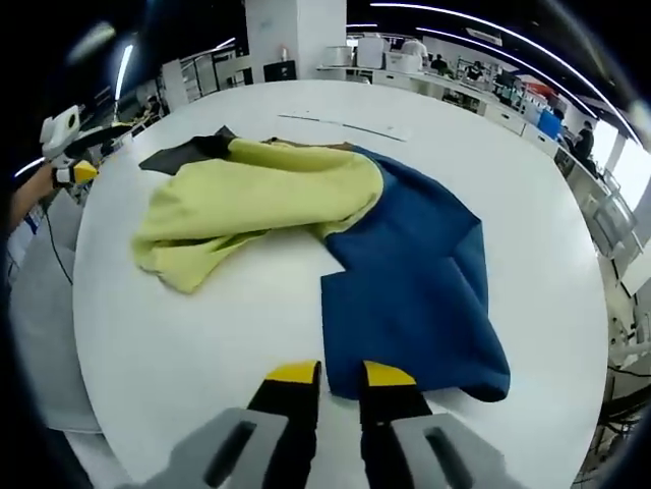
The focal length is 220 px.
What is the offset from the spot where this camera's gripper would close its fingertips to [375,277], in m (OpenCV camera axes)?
(0.017, -0.044, 0.021)

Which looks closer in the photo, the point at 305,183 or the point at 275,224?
the point at 275,224

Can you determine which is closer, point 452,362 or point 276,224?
point 452,362

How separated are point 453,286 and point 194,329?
187 mm

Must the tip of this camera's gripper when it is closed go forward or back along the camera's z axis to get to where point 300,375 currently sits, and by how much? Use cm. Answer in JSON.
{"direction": "back", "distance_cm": 3.5}

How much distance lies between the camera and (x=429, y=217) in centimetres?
18.4

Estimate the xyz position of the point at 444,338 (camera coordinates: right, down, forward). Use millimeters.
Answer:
(67, 47, 115)

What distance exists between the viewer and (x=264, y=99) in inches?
21.91

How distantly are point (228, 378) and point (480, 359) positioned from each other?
158 millimetres

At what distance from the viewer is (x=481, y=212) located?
20.4cm

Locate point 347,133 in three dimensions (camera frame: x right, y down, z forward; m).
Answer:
(0.019, -0.214, 0.315)

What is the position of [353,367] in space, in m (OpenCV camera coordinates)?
(0.011, 0.062, 0.117)

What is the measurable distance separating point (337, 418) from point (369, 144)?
1.091ft

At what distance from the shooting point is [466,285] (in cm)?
12.5

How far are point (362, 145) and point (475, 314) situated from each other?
0.903ft

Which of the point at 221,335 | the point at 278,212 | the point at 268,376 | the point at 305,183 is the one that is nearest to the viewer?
the point at 268,376

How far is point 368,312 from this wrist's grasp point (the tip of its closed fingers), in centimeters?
2.6

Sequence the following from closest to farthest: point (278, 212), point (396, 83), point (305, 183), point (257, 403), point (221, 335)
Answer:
1. point (257, 403)
2. point (221, 335)
3. point (278, 212)
4. point (305, 183)
5. point (396, 83)

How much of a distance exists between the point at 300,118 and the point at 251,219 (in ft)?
1.132

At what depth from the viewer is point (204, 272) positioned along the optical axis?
0.504 ft

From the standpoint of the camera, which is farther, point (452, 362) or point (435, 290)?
point (435, 290)

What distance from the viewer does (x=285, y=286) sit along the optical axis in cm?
15.3

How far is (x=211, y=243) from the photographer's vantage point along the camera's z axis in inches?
6.17

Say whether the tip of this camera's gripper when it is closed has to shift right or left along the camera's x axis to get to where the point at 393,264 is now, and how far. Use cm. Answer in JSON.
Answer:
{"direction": "right", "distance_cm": 3.1}

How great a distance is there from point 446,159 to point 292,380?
34.0 cm

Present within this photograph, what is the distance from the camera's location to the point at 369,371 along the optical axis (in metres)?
0.097

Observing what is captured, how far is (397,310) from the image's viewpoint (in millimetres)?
134
